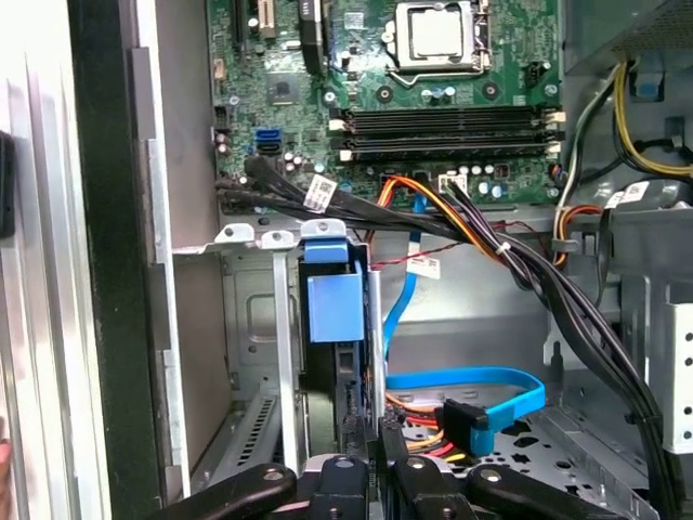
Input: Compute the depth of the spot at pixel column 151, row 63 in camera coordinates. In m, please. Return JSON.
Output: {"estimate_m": 0.150}
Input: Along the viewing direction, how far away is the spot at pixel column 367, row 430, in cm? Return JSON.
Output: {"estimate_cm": 17.3}
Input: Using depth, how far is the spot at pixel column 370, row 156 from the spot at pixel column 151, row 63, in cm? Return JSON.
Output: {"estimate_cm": 15.9}
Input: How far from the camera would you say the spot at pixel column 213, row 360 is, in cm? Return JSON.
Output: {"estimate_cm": 27.8}
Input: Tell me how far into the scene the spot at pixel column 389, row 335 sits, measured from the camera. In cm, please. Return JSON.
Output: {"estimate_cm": 26.3}
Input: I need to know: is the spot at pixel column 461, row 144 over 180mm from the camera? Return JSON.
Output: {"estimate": true}
